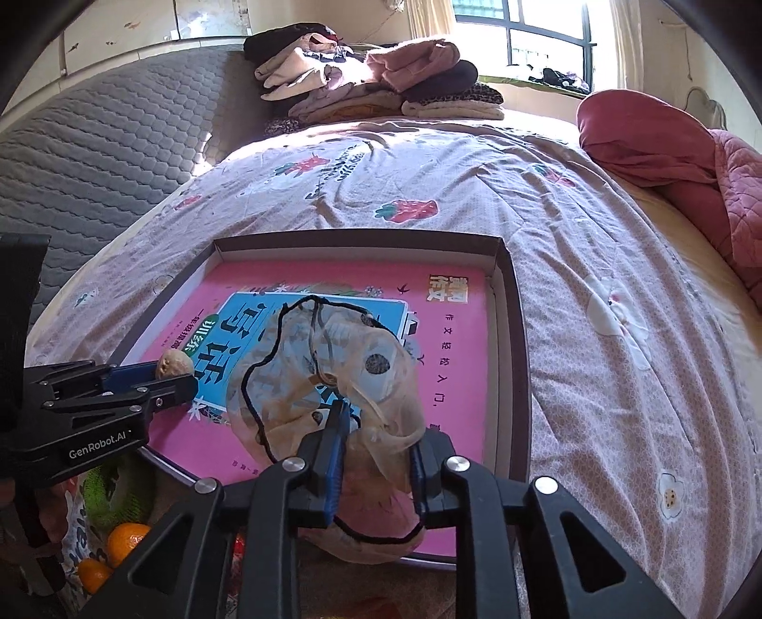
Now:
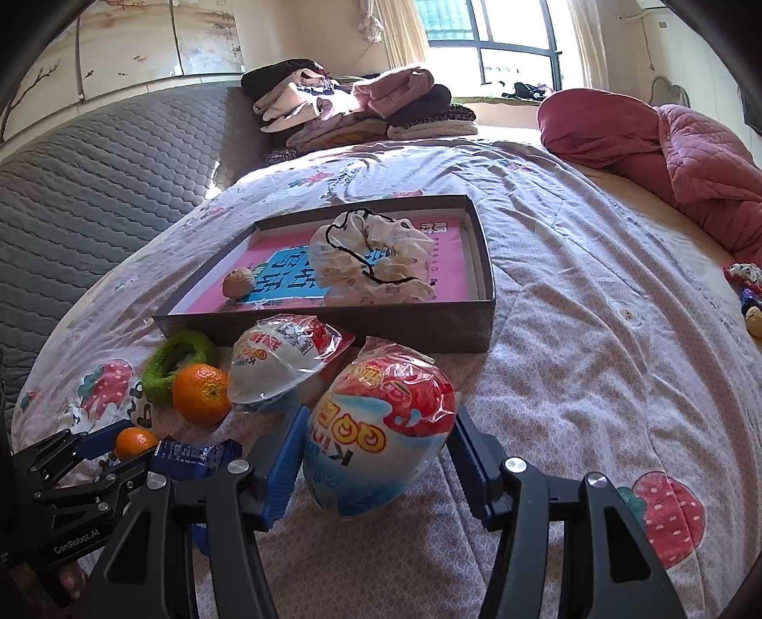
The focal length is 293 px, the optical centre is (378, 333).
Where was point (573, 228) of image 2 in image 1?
[633, 306]
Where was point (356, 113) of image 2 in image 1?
[368, 84]
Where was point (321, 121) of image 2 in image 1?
[328, 91]
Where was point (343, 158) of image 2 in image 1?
[345, 137]
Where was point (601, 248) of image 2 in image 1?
[664, 352]
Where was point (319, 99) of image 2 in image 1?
[328, 66]
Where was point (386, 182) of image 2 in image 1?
[391, 181]
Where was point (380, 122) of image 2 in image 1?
[394, 96]
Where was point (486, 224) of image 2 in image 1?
[524, 287]
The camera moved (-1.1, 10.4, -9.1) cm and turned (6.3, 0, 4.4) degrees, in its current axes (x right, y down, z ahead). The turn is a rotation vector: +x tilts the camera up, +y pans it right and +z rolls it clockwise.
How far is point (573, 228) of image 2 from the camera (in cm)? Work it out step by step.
Same point in image 1: (633, 306)
Lens distortion: too large to triangulate
Depth ≈ 27.4 cm
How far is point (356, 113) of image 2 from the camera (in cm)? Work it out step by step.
Same point in image 1: (368, 84)
Lens distortion: too large to triangulate
Depth ≈ 103.7 cm
